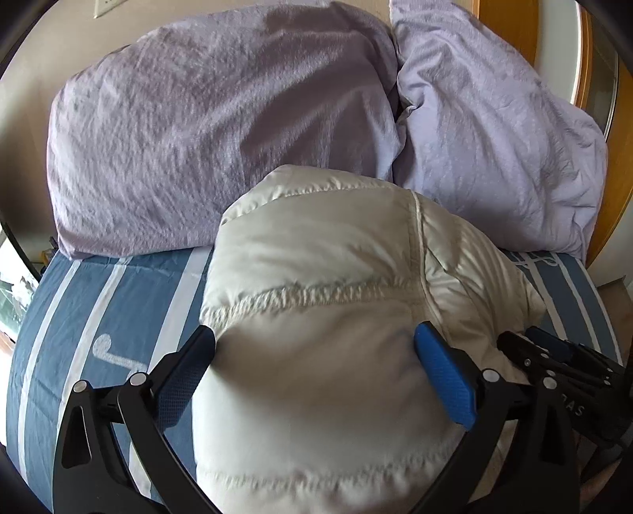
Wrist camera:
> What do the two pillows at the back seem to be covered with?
They seem to be covered with soft, wrinkled fabric.
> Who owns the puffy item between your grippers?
I can't tell who owns it from the photo.
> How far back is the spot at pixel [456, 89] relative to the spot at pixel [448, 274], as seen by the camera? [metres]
0.090
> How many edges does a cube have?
12 edges
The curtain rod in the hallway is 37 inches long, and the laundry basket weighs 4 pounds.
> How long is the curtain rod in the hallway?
37 inches
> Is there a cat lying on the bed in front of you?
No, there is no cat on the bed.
